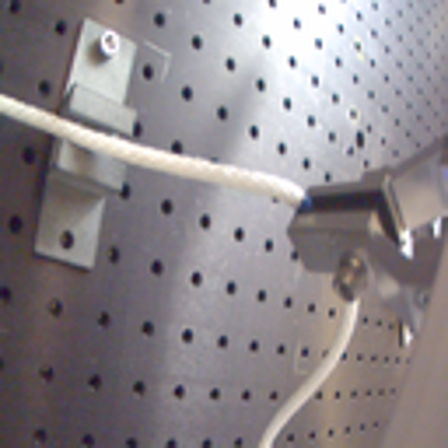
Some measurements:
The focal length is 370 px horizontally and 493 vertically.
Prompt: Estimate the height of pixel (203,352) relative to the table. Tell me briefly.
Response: Pixel (203,352) is 0 millimeters above the table.

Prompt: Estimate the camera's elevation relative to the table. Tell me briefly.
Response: The camera is 175 millimeters above the table.

